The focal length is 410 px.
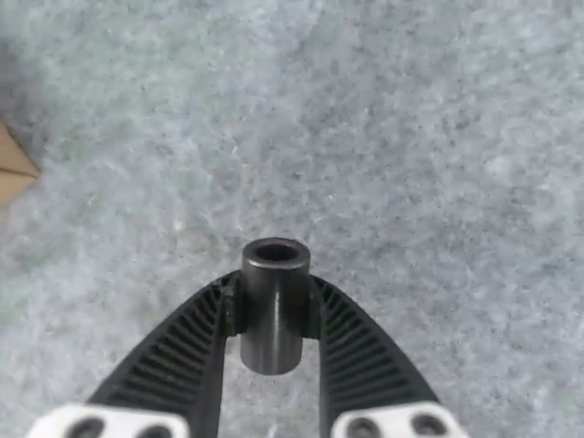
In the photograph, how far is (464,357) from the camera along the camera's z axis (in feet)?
0.515

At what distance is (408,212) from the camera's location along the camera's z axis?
158 millimetres

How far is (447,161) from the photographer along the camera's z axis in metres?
0.158

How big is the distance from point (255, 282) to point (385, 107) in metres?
0.088

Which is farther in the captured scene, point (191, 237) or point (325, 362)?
point (191, 237)

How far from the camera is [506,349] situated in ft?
0.513

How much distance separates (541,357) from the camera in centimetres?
15.6

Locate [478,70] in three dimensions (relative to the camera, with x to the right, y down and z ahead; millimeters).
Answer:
(72, -56, 158)

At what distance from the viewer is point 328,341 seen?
0.102m

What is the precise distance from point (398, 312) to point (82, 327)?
0.416 ft

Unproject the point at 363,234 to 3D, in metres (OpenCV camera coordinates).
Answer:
(0.029, 0.007, 0.159)

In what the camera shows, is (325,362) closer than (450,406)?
Yes

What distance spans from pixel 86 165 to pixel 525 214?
0.565ft

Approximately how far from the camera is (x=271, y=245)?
128 mm

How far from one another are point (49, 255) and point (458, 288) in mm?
163

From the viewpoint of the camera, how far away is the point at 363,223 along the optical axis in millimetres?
159
